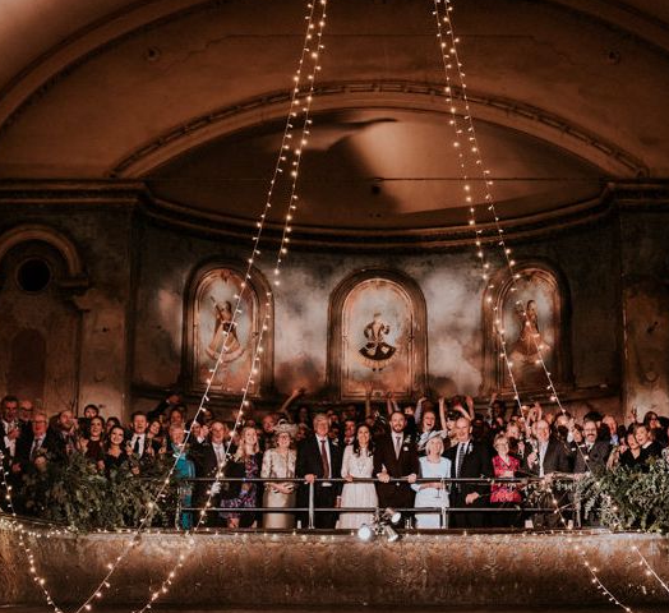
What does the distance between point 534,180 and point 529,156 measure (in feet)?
1.15

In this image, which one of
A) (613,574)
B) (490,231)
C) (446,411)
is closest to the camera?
(613,574)

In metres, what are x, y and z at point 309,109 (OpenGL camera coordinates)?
(-0.32, 2.56, -17.62)

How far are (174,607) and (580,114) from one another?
8.18 meters

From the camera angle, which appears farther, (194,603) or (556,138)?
(556,138)

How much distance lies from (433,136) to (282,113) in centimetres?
239

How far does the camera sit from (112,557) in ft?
43.6

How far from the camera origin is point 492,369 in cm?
1895

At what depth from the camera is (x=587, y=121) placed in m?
17.4

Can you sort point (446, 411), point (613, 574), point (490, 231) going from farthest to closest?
point (490, 231) > point (446, 411) > point (613, 574)

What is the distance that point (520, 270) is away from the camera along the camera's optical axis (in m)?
19.1

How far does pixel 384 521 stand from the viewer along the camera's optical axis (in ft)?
43.0

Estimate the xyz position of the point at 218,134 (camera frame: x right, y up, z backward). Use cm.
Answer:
(-149, 222, -1760)

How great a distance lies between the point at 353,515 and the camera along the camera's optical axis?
13.8 metres

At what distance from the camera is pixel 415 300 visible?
1958cm

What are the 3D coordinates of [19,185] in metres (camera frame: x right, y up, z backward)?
(-3.99, 1.53, -17.37)

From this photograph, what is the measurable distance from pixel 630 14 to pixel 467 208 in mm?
3704

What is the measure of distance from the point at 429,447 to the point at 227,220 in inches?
257

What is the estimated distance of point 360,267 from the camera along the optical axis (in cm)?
1974

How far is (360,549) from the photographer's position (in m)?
13.3

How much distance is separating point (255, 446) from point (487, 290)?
21.4 feet

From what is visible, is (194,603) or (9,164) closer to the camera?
(194,603)

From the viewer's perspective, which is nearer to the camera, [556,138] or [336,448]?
[336,448]
